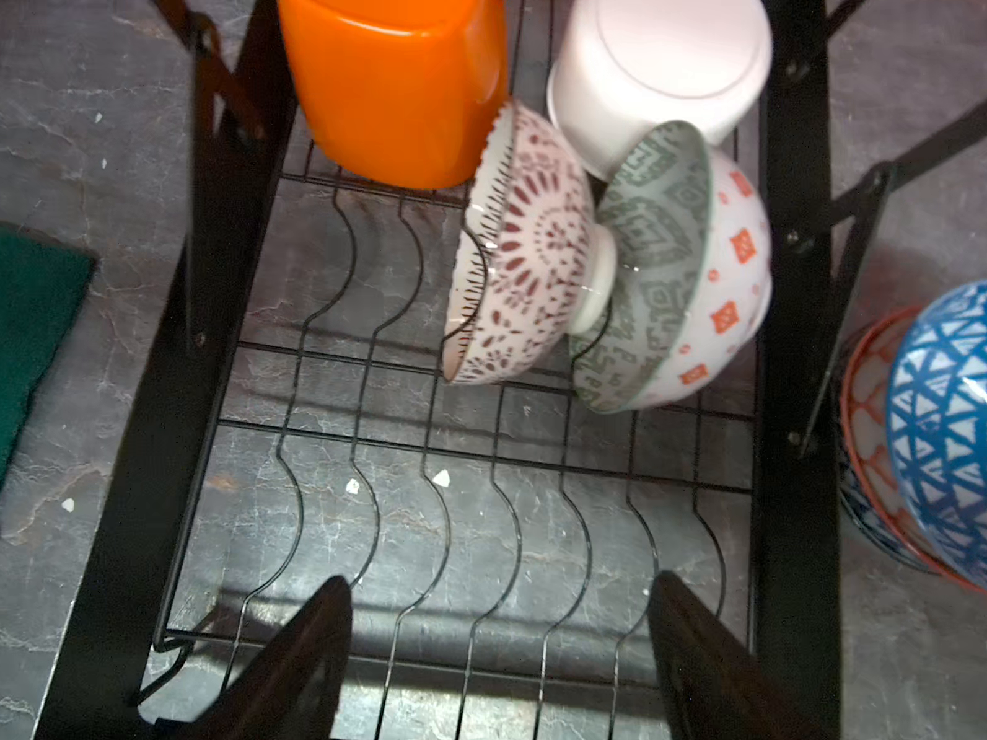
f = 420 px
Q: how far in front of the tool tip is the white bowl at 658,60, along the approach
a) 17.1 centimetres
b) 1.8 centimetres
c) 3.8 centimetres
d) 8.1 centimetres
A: a) 17.1 centimetres
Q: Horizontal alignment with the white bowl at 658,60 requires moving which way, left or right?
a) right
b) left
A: a) right
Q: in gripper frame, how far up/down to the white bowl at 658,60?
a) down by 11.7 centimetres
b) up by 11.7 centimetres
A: b) up by 11.7 centimetres
